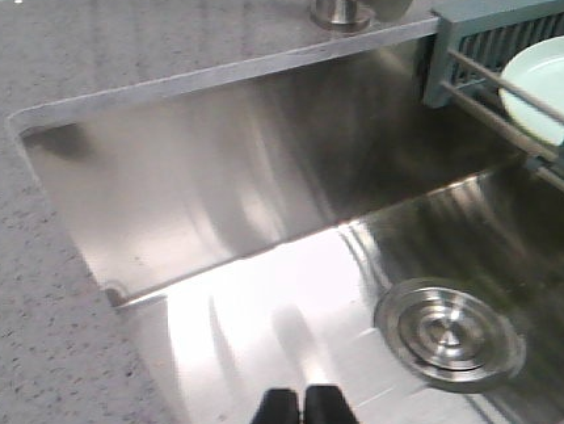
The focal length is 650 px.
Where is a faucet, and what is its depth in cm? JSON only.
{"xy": [345, 5], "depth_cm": 54.7}
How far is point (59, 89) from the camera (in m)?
0.463
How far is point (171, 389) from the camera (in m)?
0.522
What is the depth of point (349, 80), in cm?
57.8
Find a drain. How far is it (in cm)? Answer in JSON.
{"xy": [441, 331], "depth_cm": 59.5}
